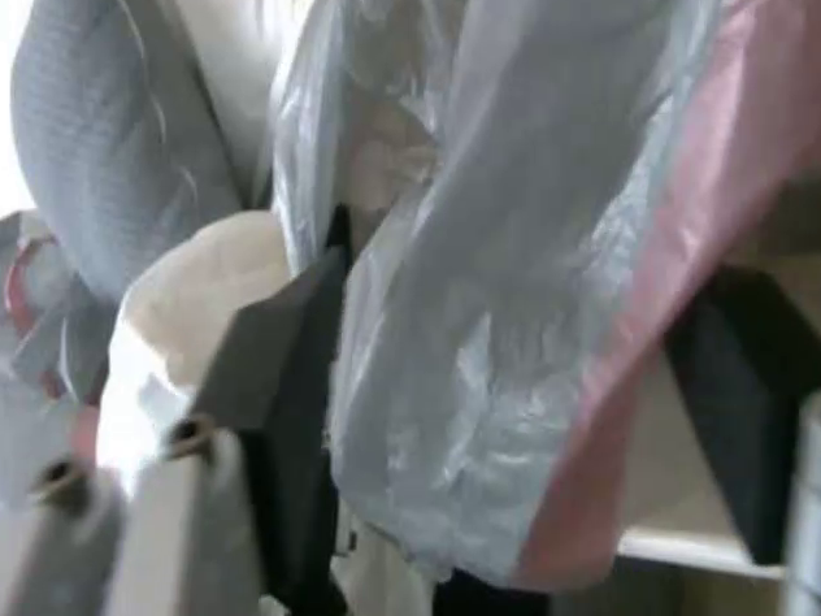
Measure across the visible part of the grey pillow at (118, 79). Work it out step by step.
Actual span ~ 20.7 cm
Edge pixels: (16, 141), (177, 44)
Span in pixels = sqrt((177 - 16)**2 + (141 - 44)**2) = 188 px
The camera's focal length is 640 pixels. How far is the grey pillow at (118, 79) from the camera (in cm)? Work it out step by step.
Distance from the camera = focal length * actual span / span in pixels = 640 * 20.7 / 188 = 70.5 cm
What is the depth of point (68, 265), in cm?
86.3
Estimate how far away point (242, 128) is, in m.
0.744
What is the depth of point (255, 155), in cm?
75.4
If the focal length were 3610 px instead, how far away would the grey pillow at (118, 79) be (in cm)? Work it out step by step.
Distance from the camera = focal length * actual span / span in pixels = 3610 * 20.7 / 188 = 397.5 cm
